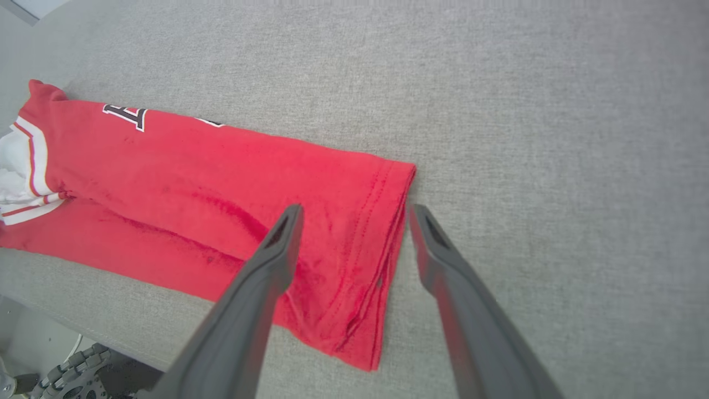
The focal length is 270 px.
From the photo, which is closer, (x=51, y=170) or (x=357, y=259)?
(x=357, y=259)

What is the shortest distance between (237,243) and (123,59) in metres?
0.283

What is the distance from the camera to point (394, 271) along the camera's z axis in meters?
0.159

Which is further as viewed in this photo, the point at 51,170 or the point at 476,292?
the point at 51,170

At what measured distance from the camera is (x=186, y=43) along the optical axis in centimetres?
26.5

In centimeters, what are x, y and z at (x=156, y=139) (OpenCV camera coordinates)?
(-16.0, -4.7, 21.9)

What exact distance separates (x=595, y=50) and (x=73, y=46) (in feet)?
1.894

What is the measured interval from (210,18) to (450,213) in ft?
0.982

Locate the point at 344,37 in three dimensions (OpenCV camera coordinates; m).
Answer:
(-0.006, -0.124, 0.211)

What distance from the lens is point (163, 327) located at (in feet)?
0.654

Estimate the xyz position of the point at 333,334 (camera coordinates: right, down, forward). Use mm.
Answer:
(-11, 76, 149)

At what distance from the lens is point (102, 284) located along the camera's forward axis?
221mm

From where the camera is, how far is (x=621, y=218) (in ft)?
0.445

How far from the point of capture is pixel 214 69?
0.238 metres

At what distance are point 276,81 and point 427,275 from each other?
0.192 meters

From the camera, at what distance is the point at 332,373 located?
0.157m

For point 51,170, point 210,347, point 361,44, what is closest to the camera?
point 210,347

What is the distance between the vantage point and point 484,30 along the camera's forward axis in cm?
18.4

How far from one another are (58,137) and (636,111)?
45.4 centimetres

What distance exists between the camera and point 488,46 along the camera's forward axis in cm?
18.0

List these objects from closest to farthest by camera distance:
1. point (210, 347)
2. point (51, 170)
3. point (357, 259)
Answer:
point (210, 347) → point (357, 259) → point (51, 170)

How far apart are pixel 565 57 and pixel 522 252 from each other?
12.6 cm

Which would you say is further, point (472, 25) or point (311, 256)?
point (472, 25)
